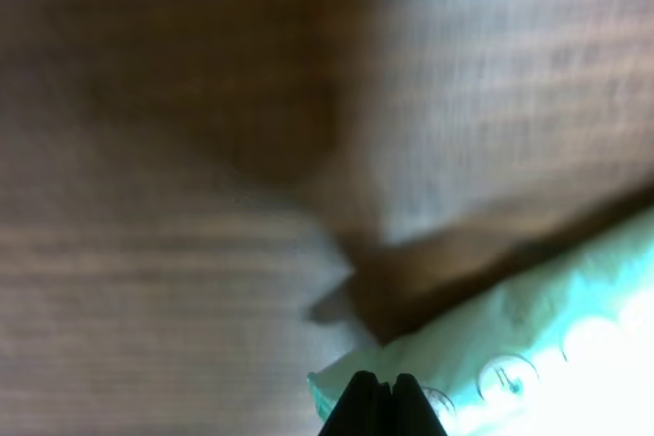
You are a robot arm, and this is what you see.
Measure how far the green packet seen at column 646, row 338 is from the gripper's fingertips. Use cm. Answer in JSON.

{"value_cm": 6.8}

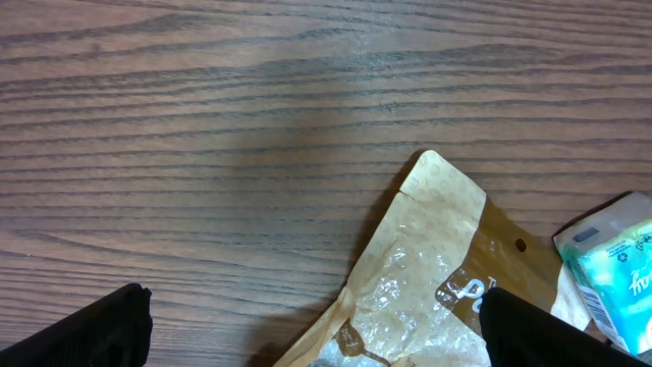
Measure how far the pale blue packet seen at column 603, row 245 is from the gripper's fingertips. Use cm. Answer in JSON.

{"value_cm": 15.7}

